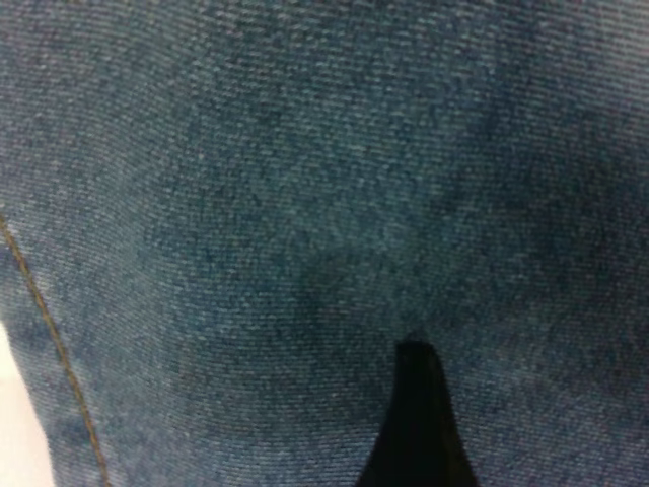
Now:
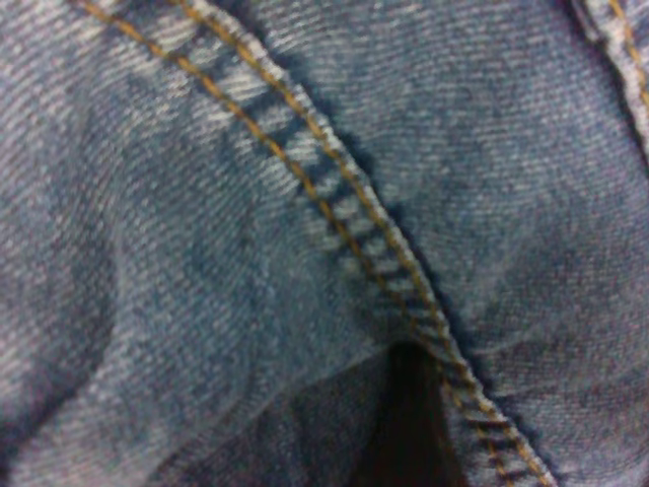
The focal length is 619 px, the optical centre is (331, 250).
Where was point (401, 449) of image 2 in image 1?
on the gripper
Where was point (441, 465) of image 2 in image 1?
on the gripper
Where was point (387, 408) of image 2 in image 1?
on the gripper
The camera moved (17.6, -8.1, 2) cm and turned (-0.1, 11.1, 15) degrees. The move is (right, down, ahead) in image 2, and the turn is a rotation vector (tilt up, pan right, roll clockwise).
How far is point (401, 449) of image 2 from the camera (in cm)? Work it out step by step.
In image 1: it moves with the camera, so can't triangulate
Estimated depth ≈ 8.8 cm
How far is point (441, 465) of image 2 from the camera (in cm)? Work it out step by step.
In image 1: it moves with the camera, so can't triangulate
Estimated depth ≈ 8.3 cm
